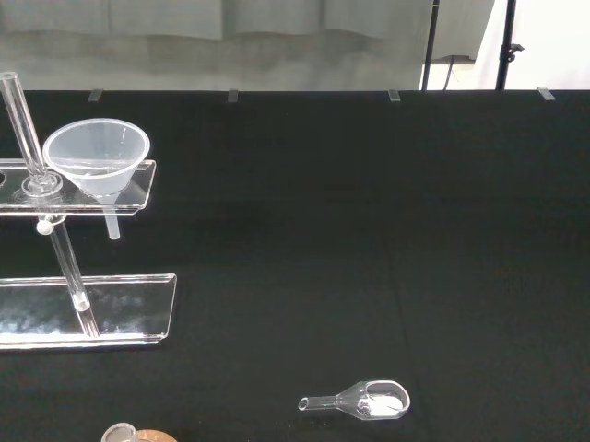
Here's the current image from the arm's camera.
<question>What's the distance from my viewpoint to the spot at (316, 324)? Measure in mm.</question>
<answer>I'd estimate 631 millimetres.</answer>
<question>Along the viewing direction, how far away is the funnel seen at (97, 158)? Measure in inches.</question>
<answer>I'd estimate 20.8 inches.</answer>
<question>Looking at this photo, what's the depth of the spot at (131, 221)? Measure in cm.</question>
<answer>Somewhere near 76.0 centimetres.</answer>
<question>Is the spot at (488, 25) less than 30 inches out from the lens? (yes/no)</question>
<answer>no</answer>
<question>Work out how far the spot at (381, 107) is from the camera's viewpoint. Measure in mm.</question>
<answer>1023 millimetres.</answer>
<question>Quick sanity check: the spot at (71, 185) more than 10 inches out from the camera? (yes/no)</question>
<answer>yes</answer>
